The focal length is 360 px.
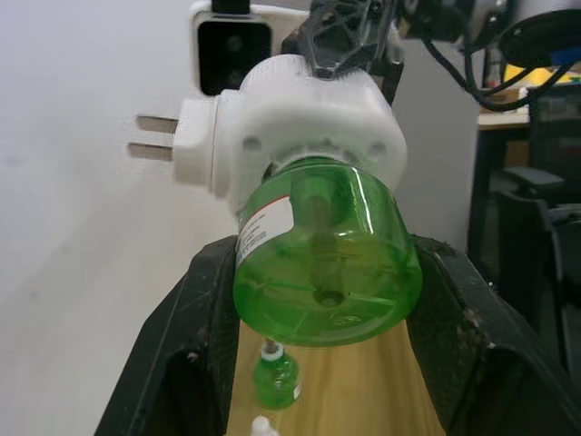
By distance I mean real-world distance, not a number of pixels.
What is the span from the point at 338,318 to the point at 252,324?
0.064ft

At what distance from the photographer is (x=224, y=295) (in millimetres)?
72

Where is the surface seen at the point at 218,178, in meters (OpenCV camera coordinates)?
(-0.021, -0.013, 0.110)

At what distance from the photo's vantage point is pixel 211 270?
7.5 centimetres

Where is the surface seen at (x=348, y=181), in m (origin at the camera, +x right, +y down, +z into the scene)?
(0.014, -0.009, 0.081)

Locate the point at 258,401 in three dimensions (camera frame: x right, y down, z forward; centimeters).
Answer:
(-2.8, 17.0, 33.3)

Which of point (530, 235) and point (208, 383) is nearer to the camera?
point (208, 383)

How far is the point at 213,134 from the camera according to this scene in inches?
4.22

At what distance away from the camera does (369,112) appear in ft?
0.324

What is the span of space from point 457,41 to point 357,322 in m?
0.269

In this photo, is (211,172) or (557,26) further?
(557,26)

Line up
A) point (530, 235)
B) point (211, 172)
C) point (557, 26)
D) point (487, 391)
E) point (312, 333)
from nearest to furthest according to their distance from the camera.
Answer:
point (487, 391) < point (312, 333) < point (211, 172) < point (557, 26) < point (530, 235)

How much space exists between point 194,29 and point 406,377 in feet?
1.087

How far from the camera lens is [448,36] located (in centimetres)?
26.7

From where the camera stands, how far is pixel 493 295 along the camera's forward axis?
0.214 feet

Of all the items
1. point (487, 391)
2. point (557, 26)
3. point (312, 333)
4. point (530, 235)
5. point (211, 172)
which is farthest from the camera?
point (530, 235)

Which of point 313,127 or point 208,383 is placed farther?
point 313,127

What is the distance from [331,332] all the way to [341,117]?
5.6 centimetres

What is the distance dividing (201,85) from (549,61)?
0.247 meters

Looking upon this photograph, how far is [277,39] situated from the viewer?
189mm

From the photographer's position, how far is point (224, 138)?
0.343 ft

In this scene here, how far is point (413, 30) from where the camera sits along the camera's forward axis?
27.1 cm

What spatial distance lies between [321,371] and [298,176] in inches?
12.52
